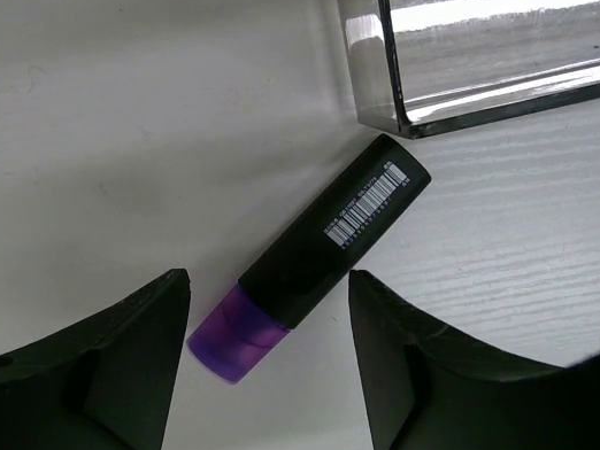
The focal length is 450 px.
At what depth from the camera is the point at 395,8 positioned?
147 mm

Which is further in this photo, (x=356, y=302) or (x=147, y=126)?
(x=147, y=126)

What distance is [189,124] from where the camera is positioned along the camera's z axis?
0.157 m

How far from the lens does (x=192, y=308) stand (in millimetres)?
173

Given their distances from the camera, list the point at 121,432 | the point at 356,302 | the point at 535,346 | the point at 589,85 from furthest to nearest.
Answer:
the point at 535,346 → the point at 589,85 → the point at 356,302 → the point at 121,432

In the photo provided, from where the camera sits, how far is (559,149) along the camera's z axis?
15.9cm

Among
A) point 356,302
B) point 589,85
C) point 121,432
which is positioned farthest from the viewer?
point 589,85

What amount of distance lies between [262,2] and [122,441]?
0.133 meters

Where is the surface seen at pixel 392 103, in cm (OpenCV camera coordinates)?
(3.1, -4.1, 15.5)

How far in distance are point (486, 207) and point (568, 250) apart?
0.117 feet

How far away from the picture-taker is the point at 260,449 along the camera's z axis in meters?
0.189

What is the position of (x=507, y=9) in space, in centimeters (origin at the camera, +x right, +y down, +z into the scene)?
(6.7, -7.0, 14.8)

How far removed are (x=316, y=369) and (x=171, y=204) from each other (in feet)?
0.282

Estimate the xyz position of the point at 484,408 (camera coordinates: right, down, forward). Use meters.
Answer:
(0.020, 0.020, 0.050)

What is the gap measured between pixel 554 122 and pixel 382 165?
2.47 inches

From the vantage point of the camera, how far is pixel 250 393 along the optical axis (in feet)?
0.599

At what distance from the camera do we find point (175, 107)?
0.509 feet

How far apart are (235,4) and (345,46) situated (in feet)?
0.128

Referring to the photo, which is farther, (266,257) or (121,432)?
(266,257)

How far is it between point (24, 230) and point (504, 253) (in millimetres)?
180

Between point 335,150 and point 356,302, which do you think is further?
point 335,150

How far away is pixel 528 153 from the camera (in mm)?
159

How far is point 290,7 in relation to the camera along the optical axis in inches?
5.80
